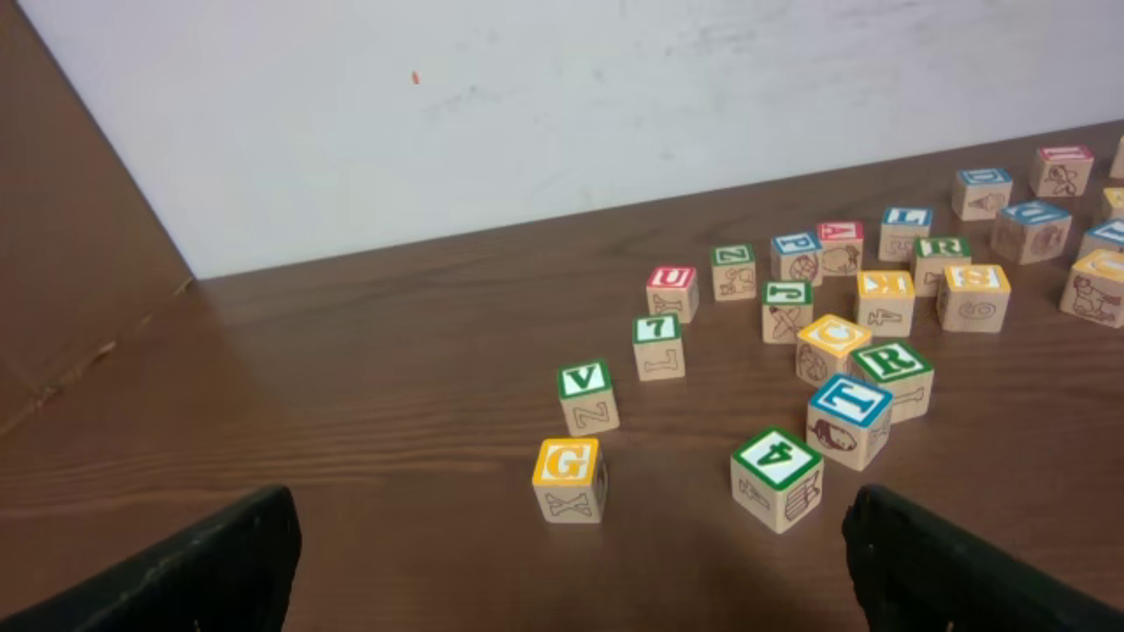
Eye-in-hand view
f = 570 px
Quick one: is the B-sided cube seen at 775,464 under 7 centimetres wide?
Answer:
yes
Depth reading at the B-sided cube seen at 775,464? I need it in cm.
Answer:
Maybe 25.6 centimetres.
